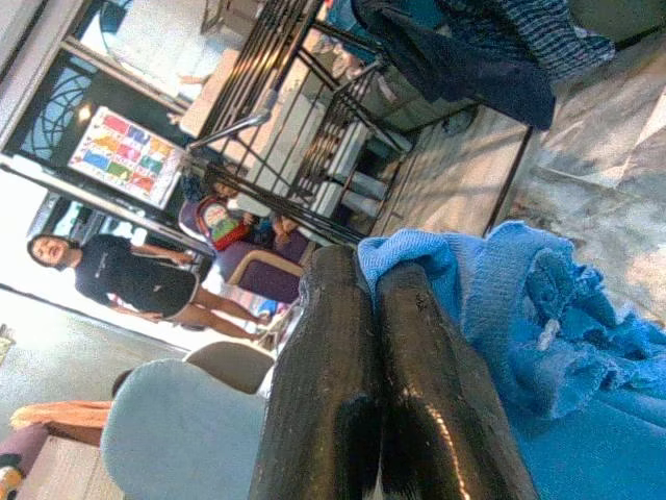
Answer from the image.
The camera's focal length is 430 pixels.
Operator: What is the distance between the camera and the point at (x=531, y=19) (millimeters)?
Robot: 686 millimeters
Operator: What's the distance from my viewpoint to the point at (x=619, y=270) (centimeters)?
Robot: 90.2 centimeters
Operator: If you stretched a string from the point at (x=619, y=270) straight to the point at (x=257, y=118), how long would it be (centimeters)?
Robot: 80.8 centimeters
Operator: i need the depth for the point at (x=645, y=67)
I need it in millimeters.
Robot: 1061 millimeters
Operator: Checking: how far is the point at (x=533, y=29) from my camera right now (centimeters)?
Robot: 70.0 centimeters
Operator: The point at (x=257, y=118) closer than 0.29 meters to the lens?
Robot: no
